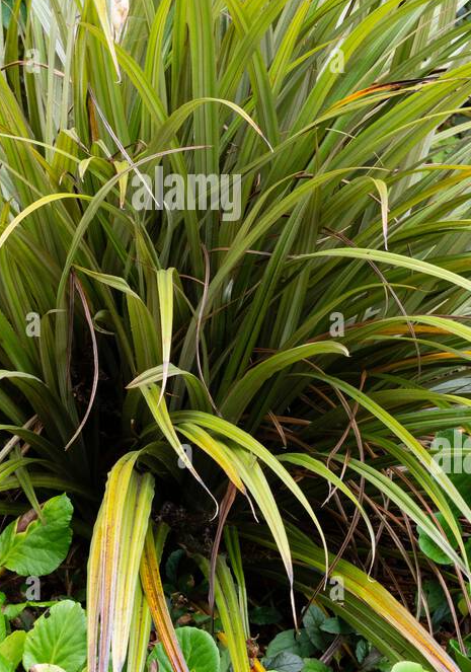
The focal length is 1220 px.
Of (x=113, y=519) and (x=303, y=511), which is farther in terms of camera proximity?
(x=303, y=511)

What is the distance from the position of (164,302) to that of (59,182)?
33 centimetres

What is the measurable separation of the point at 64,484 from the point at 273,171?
61 centimetres

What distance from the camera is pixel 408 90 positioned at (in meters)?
1.89

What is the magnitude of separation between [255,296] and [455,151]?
27.6 inches

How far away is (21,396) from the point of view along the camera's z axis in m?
2.07

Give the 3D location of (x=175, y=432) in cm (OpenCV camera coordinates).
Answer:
(-9, 14, 176)

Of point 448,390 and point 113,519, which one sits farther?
point 448,390

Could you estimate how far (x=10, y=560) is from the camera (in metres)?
1.87

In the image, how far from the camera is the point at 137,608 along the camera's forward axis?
176 cm

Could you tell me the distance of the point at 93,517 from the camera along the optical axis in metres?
2.08

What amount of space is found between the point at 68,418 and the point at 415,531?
613 millimetres

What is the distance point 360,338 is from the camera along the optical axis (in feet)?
6.23

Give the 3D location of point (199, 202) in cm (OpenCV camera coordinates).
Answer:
(-6, -21, 189)

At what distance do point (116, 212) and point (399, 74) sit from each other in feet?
1.74

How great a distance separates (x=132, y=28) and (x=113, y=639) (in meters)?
0.98

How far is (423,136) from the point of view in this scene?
1958 millimetres

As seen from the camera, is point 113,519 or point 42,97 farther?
point 42,97

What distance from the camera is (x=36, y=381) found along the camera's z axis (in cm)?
190

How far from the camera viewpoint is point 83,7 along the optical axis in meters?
1.86

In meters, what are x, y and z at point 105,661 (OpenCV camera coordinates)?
(-0.16, 0.40, 1.55)
